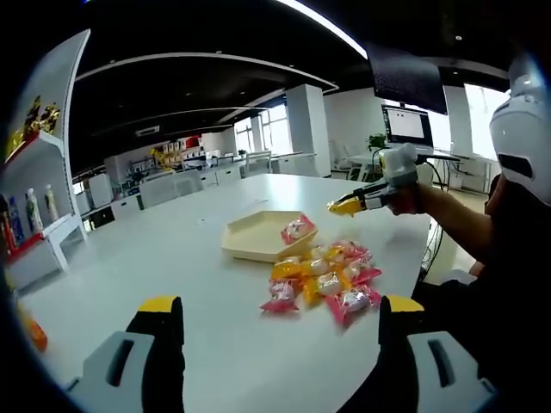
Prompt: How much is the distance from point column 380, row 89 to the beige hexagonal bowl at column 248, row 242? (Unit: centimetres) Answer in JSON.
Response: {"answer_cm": 85.4}

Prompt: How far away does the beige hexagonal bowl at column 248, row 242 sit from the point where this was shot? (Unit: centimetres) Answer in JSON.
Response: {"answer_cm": 40.3}

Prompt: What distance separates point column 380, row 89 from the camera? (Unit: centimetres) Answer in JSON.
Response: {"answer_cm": 61.3}

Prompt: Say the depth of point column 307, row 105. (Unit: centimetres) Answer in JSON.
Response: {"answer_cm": 369.1}

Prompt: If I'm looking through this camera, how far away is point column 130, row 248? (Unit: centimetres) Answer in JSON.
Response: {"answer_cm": 41.7}

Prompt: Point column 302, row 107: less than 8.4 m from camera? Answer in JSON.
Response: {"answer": true}

